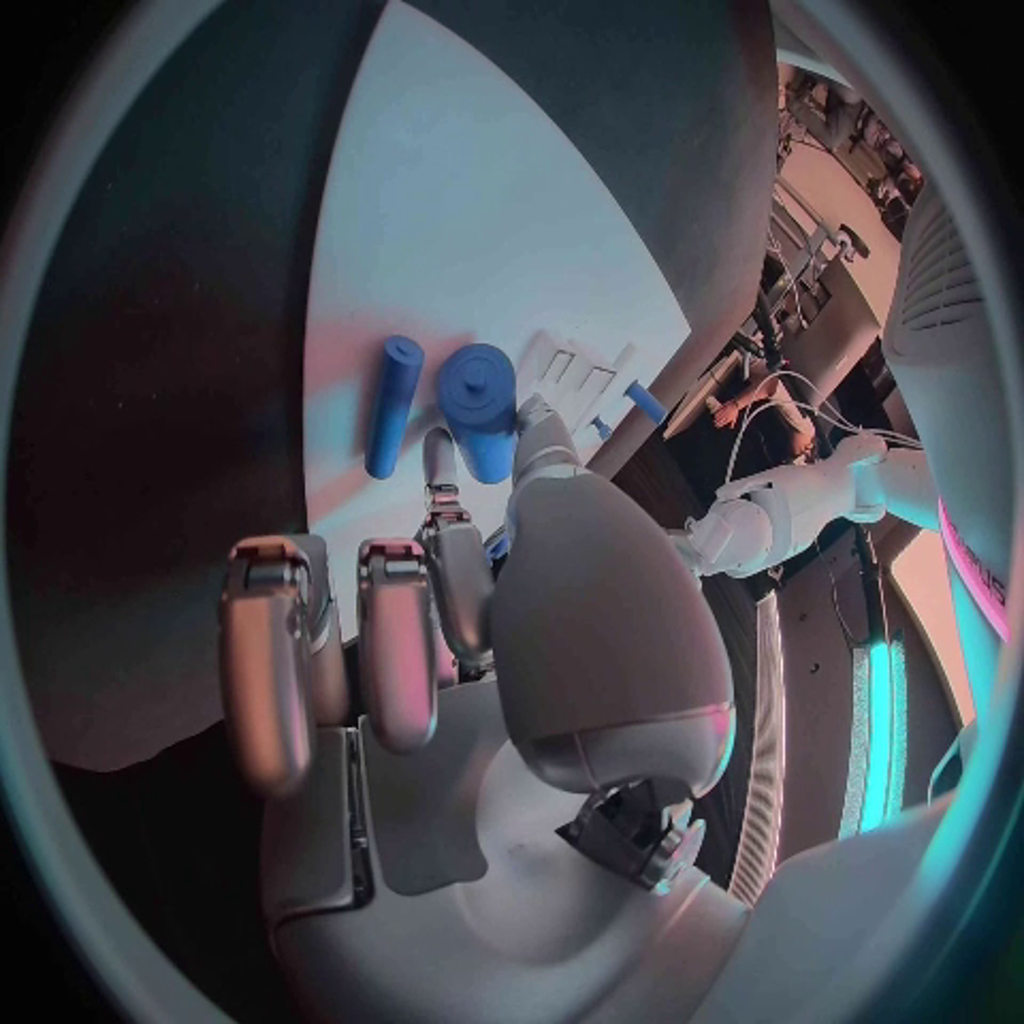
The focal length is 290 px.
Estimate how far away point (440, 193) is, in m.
0.061
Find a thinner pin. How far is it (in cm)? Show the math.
Location: (389, 404)
Edges: (375, 478), (407, 337)
Span in the image = √((407 − 375)² + (478 − 337)²) = 145 px
True span ≈ 4.9 cm
Depth = focal length × true span ÷ span in the image = 290 × 4.9 ÷ 145 = 9.8 cm
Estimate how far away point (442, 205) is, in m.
0.064
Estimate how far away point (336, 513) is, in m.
0.133
